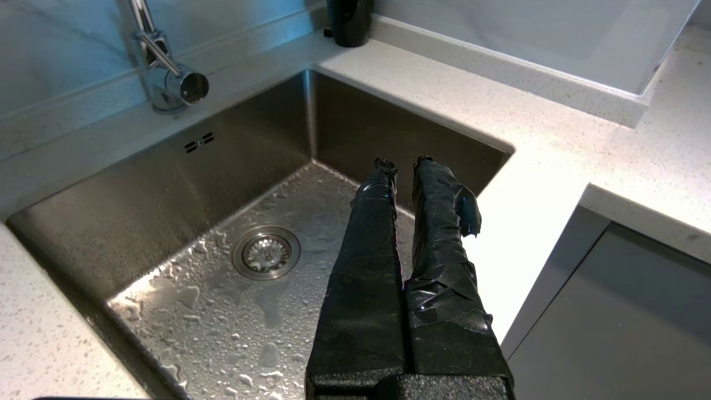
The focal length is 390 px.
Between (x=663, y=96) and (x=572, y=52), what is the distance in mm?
197

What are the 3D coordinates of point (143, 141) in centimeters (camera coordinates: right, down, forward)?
(-28.6, -7.9, 52.6)

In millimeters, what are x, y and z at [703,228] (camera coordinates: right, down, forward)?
(399, 33, 446)

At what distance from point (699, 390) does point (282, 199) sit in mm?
739

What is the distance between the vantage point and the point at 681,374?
0.593m

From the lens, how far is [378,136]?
68.9cm

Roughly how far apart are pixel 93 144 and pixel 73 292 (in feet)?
0.648

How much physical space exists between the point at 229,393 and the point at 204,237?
0.267 meters

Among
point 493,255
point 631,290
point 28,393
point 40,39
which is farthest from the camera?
point 631,290

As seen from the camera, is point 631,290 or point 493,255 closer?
point 493,255

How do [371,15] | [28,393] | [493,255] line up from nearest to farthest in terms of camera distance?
[28,393], [493,255], [371,15]

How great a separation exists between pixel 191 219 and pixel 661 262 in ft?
2.224

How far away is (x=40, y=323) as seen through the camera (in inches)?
13.32

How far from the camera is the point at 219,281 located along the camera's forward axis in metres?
0.610

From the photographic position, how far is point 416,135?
639 mm

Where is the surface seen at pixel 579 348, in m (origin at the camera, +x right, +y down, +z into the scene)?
(0.403, 0.267, 0.692)

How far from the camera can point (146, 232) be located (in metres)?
0.572

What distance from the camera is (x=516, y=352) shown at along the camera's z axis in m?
0.812

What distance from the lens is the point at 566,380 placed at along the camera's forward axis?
2.510ft

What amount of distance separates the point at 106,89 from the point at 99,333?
352 mm

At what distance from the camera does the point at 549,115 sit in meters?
0.597

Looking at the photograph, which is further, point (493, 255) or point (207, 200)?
point (207, 200)
